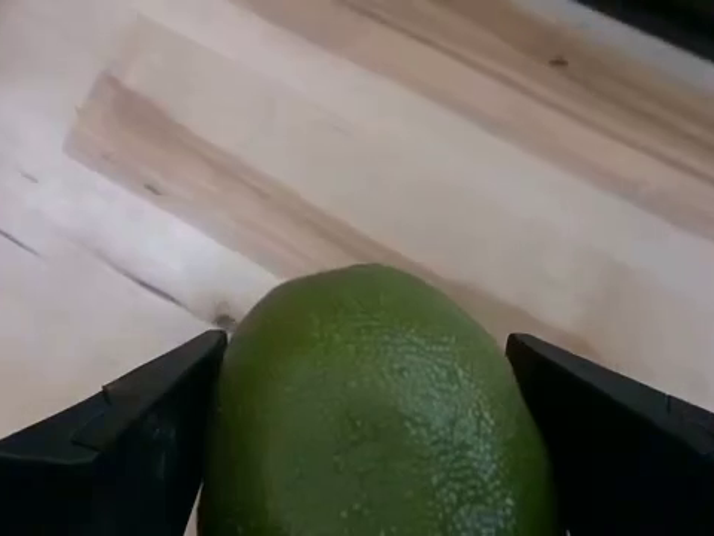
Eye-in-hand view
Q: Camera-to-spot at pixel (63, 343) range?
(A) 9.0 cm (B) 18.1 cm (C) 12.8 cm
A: C
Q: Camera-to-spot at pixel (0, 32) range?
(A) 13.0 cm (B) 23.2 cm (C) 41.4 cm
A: A
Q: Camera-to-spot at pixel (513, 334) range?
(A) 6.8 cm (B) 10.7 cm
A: B
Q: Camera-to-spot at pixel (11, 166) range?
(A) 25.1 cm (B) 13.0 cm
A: B
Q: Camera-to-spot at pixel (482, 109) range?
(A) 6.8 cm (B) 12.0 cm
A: B
